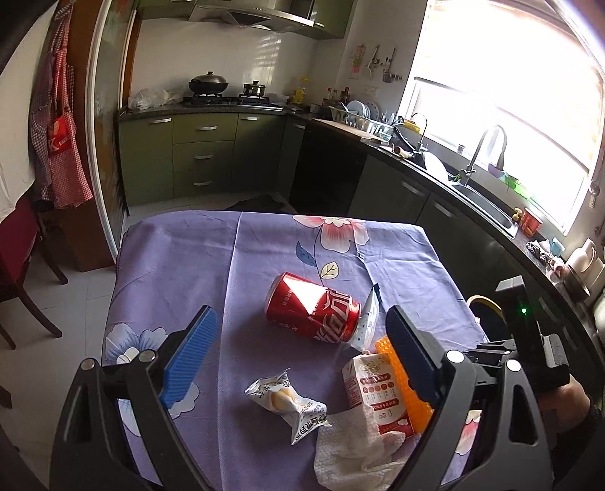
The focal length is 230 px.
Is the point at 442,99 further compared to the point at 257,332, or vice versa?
the point at 442,99

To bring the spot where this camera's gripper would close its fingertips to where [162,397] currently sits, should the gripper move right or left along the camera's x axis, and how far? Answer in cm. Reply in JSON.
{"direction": "left", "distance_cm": 4.6}

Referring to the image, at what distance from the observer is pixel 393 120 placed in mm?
1371

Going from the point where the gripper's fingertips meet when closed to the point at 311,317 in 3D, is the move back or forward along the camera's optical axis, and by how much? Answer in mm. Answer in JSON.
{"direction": "forward", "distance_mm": 120}

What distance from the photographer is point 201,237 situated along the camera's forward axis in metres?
0.368

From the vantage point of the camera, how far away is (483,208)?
0.927 metres

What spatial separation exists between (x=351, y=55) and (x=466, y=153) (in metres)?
1.318

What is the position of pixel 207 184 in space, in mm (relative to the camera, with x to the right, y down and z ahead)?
(-715, -482, 1648)

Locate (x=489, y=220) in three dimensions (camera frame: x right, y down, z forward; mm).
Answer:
(706, -100, 653)

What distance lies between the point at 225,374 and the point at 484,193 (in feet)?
4.814

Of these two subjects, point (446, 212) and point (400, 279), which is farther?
point (446, 212)

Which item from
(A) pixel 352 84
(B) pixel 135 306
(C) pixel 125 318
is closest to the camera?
(C) pixel 125 318

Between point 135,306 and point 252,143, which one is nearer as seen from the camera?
point 135,306

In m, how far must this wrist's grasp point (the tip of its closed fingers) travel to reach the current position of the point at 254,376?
0.157

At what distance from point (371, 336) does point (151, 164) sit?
167.8 cm

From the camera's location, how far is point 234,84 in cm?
160.9

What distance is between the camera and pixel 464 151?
110.8cm

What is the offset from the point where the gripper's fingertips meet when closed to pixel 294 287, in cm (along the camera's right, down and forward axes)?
(-0.6, 1.2, 13.9)

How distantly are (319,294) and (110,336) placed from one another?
277 mm

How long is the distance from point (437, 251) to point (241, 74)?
6.622ft

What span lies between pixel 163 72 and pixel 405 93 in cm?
188.4

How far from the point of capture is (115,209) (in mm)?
1102

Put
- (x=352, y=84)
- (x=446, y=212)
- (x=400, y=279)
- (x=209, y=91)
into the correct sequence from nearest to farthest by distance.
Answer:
(x=400, y=279) < (x=446, y=212) < (x=209, y=91) < (x=352, y=84)

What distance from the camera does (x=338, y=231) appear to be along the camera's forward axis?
0.462m

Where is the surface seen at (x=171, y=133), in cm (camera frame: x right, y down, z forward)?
(-86.7, -76.8, 125.0)

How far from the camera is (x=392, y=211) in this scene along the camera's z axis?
3.414 feet

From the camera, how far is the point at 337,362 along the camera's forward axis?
0.865 feet
